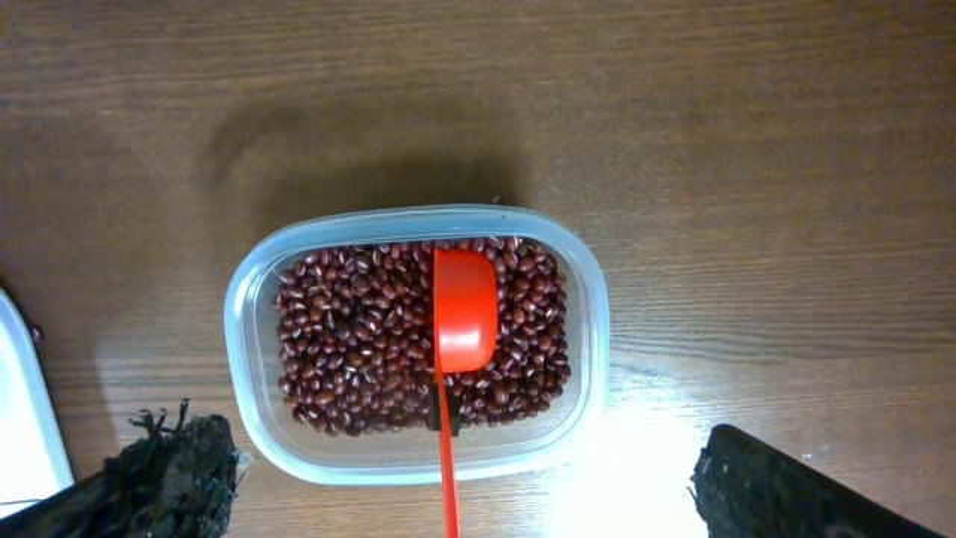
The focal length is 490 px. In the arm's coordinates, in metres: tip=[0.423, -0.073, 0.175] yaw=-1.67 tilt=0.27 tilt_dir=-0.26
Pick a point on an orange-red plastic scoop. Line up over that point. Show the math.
Orange-red plastic scoop: at (466, 284)
Spot straight below the gripper: (463, 309)
Error right in the picture ~ 0.001 m
Error up in the picture ~ 0.009 m
Picture right, in the arm's axes = (cos(yaw), sin(yaw)) = (cos(-1.67), sin(-1.67)) = (-0.099, -0.995)
Picture up, in the arm's axes = (-sin(yaw), cos(yaw)) = (0.995, -0.099)
Move = error right * picture right + error up * picture up = 0.001 * (-0.099, -0.995) + 0.009 * (0.995, -0.099) = (0.009, -0.002) m
New position = tip + move = (0.423, -0.073) + (0.009, -0.002) = (0.432, -0.075) m
Distance to move = sqrt(0.009**2 + (-0.002)**2) = 0.009 m
Already lined up (within 0.02 m)? 0.009 < 0.02, so yes
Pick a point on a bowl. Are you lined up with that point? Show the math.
Bowl: at (390, 458)
Spot straight below the gripper: (463, 309)
Error right in the picture ~ -0.034 m
Error up in the picture ~ -0.074 m
Picture right, in the arm's axes = (cos(yaw), sin(yaw)) = (cos(-1.67), sin(-1.67)) = (-0.099, -0.995)
Picture up, in the arm's axes = (-sin(yaw), cos(yaw)) = (0.995, -0.099)
Move = error right * picture right + error up * picture up = -0.034 * (-0.099, -0.995) + (-0.074) * (0.995, -0.099) = (-0.070, 0.041) m
New position = tip + move = (0.423, -0.073) + (-0.070, 0.041) = (0.353, -0.032) m
Distance to move = sqrt((-0.070)**2 + 0.041**2) = 0.081 m
Lined up (within 0.02 m)? 0.081 >= 0.02, so no
